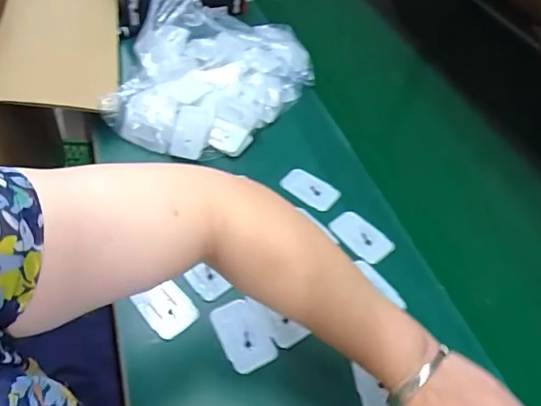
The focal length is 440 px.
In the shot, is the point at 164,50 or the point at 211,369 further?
the point at 164,50

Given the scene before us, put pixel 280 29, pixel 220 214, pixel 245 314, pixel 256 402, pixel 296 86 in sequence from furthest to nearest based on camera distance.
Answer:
pixel 280 29 → pixel 296 86 → pixel 245 314 → pixel 256 402 → pixel 220 214

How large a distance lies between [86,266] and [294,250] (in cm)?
13.8

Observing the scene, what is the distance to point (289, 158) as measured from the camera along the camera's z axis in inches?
24.20

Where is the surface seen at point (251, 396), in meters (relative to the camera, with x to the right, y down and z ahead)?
(-0.019, 0.178, 0.418)

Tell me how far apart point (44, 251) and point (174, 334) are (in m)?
0.24

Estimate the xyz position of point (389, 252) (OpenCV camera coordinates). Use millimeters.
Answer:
(137, 57, 534)

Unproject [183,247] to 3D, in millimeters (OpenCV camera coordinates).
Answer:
(-57, 29, 286)

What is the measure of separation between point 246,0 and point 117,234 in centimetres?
76.4

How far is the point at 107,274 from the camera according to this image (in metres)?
0.26

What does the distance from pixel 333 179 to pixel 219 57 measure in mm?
261

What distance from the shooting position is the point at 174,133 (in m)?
0.58

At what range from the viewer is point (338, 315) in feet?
1.10

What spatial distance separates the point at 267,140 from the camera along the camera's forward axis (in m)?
0.64

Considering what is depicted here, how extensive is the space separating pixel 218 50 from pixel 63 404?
0.57 m

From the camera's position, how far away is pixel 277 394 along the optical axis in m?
0.42

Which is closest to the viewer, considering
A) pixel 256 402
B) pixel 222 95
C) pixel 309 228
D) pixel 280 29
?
pixel 309 228

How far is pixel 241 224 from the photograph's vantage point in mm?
302

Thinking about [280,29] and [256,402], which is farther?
[280,29]

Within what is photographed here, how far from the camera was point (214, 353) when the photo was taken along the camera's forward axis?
43.2 cm

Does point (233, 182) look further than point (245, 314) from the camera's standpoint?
No

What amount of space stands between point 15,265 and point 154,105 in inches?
16.72

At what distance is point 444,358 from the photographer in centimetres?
35.8
